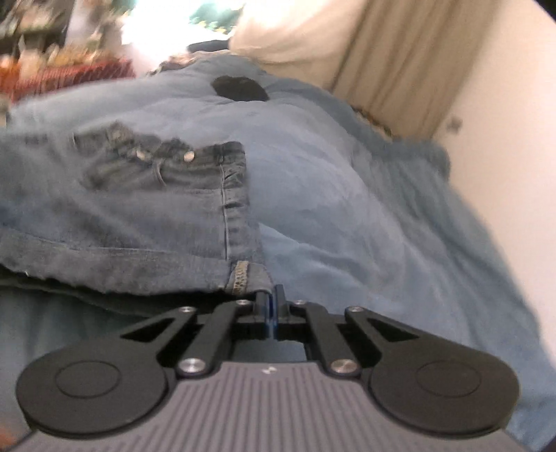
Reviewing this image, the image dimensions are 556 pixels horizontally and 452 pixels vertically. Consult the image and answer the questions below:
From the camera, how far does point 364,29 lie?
41.07 inches

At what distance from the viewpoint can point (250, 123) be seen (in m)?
0.599

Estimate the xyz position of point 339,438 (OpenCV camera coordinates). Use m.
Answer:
(0.014, 0.042, 0.035)

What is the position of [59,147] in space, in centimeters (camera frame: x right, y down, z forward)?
(-36.8, -13.5, 32.6)

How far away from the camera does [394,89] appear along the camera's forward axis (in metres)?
1.214

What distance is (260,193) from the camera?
1.206 feet

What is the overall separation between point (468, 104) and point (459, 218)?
0.860 metres

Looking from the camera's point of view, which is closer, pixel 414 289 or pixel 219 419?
pixel 219 419

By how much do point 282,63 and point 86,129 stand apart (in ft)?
4.605

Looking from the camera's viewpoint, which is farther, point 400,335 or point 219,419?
point 400,335

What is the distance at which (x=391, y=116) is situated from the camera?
1.327 metres

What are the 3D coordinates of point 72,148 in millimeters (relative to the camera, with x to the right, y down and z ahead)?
(-336, -129, 332)

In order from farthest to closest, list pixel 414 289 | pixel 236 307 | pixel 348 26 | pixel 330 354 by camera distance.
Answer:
pixel 348 26
pixel 414 289
pixel 236 307
pixel 330 354

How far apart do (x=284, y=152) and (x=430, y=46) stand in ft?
4.237

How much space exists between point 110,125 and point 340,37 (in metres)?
1.378

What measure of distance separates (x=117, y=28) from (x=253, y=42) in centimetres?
150.8

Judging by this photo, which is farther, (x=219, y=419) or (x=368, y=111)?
(x=368, y=111)

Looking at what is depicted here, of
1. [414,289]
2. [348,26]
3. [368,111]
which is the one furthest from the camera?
[368,111]

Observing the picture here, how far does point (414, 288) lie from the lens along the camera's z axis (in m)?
0.332

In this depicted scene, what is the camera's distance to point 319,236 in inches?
13.00

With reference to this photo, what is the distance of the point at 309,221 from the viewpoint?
13.72 inches

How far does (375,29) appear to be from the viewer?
1.029 meters

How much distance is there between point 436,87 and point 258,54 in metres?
1.156
